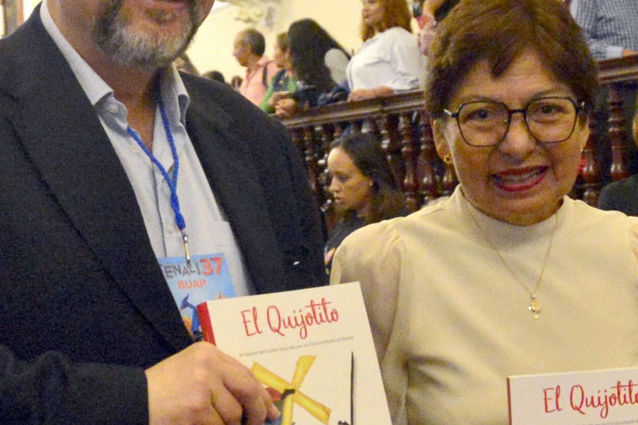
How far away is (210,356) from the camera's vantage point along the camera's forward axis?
1557mm

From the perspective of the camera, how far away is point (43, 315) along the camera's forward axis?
1.62 metres

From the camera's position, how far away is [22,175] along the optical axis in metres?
1.67

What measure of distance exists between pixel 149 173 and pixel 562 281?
2.02 ft

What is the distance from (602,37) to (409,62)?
1.36m

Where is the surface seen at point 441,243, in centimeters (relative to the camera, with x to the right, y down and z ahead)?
(18, 5, 194)

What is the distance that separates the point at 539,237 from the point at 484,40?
0.99 ft

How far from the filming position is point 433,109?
199cm

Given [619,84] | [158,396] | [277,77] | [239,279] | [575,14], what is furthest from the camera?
[277,77]

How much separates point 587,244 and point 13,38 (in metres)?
0.88

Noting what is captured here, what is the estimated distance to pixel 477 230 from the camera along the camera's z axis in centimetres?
196

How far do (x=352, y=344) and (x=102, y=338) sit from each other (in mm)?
316

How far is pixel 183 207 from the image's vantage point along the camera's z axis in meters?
1.84

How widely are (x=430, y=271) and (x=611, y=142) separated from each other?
3.83 meters

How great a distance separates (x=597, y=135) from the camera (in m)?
5.65

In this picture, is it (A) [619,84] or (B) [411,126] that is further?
(B) [411,126]

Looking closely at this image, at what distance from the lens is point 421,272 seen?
1.91 meters

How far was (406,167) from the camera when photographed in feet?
23.2

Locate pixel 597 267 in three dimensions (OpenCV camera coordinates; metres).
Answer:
(0.41, 0.08, 1.94)

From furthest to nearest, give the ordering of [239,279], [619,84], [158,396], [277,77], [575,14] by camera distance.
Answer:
1. [277,77]
2. [575,14]
3. [619,84]
4. [239,279]
5. [158,396]

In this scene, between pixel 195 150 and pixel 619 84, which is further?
pixel 619 84

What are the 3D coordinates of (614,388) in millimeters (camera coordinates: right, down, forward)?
(385, 229, 1720)

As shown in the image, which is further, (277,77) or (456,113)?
(277,77)
